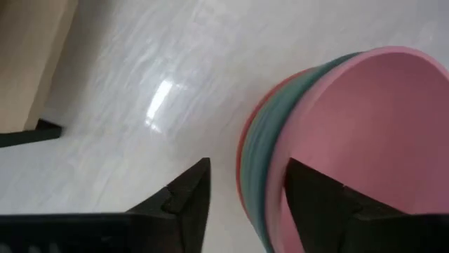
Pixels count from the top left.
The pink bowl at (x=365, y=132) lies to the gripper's right.
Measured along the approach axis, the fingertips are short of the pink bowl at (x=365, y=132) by 6 centimeters.
